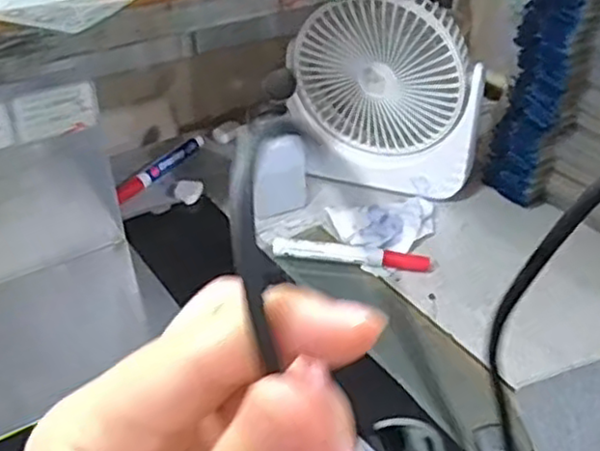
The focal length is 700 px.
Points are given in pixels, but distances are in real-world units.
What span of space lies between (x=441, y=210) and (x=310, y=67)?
0.630ft

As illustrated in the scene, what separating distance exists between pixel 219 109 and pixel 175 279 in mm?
348

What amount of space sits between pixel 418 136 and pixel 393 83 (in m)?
0.06

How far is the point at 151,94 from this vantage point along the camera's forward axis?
85.3 cm

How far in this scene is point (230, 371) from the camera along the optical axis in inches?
5.88

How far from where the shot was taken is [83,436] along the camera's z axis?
0.515 ft

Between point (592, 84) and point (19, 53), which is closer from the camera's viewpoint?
point (19, 53)

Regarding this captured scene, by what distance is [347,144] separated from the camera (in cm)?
71.8

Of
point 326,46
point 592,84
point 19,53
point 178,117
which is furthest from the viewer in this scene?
point 178,117

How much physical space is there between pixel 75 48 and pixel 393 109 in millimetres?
321

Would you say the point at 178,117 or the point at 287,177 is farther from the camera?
the point at 178,117

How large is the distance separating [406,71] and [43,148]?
32.9 centimetres

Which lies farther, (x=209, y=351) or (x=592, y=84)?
(x=592, y=84)

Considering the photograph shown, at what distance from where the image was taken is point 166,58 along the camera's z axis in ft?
2.75

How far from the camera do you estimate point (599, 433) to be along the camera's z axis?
0.45 meters

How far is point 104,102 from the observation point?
82.7 centimetres

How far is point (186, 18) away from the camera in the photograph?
1.643 feet

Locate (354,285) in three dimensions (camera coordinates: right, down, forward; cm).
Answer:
(4.8, 5.2, 60.9)

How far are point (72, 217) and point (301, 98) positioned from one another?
248 mm

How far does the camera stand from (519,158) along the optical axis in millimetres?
679

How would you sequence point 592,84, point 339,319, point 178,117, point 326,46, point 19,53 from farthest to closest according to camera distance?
1. point 178,117
2. point 326,46
3. point 592,84
4. point 19,53
5. point 339,319

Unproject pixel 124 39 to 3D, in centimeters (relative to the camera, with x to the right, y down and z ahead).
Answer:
(-11.4, -12.2, 47.2)

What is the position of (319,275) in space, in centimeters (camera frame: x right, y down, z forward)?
(1.8, 4.5, 62.0)
